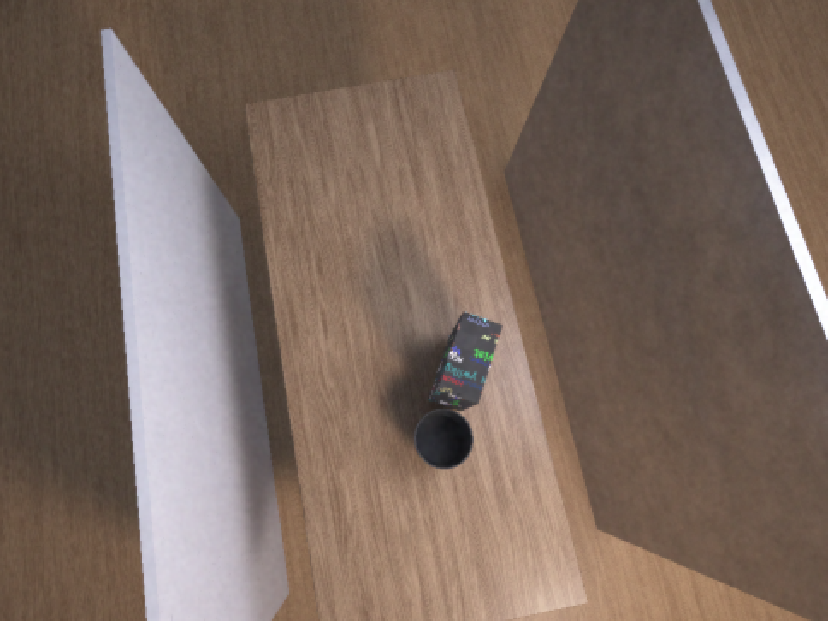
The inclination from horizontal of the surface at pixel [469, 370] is 0 degrees.
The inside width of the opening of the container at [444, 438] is 11 cm.
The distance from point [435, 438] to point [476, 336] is 31 cm.
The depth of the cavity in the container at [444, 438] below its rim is 10 cm.
